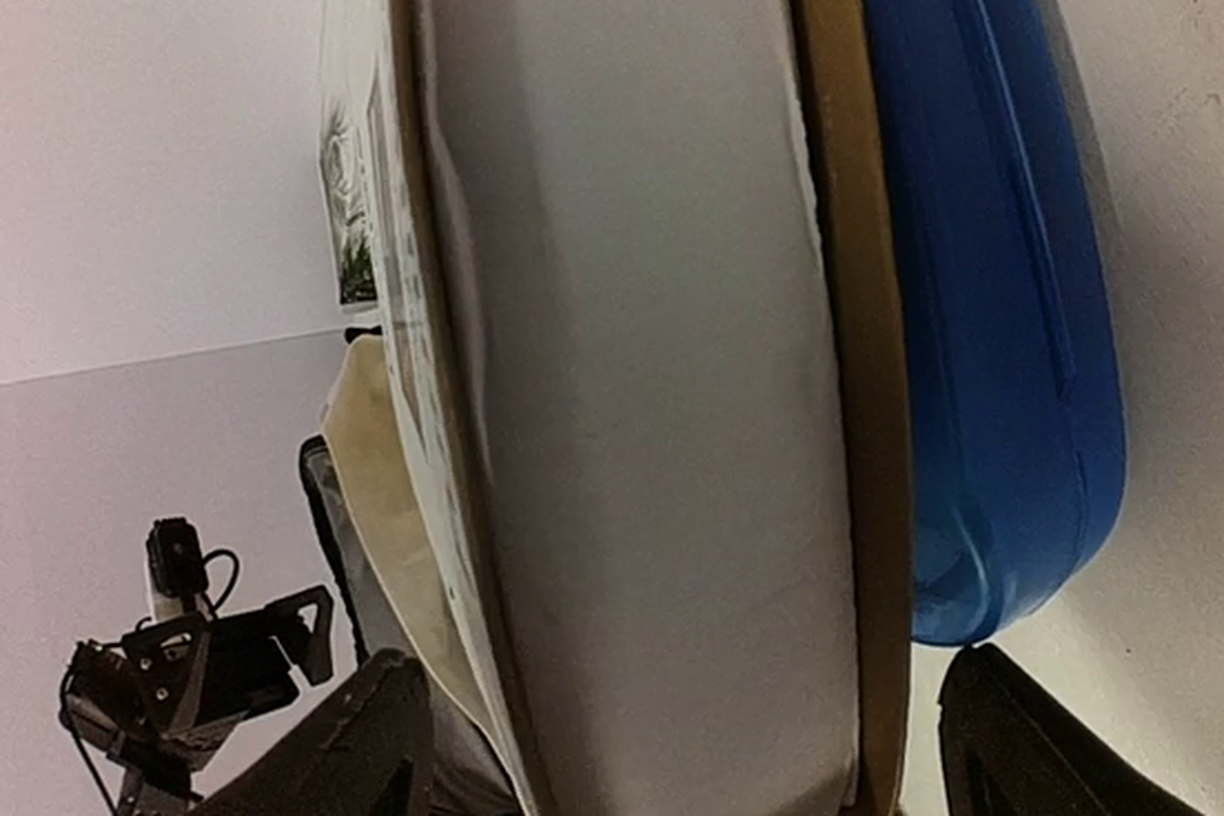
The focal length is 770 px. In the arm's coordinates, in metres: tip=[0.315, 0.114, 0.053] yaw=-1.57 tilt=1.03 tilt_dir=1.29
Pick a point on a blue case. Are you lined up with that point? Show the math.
Blue case: at (1012, 369)
Spot straight below the gripper: (974, 561)
Offset right in the image ≈ 0.018 m
Offset up in the image ≈ 0.044 m
Image right, in the arm's axes = (cos(yaw), sin(yaw)) = (cos(-1.57), sin(-1.57)) = (0.001, -1.000)
Image up, in the arm's axes = (-sin(yaw), cos(yaw)) = (1.000, 0.001)
Move = offset right · image right + offset up · image up = 0.018 · (0.001, -1.000) + 0.044 · (1.000, 0.001) = (0.044, -0.018) m
New position = tip + move = (0.315, 0.114) + (0.044, -0.018) = (0.359, 0.096) m
Length of the move = √(0.044² + (-0.018)²) = 0.048 m
Lined up (within 0.02 m)? 0.048 ≥ 0.02, so no
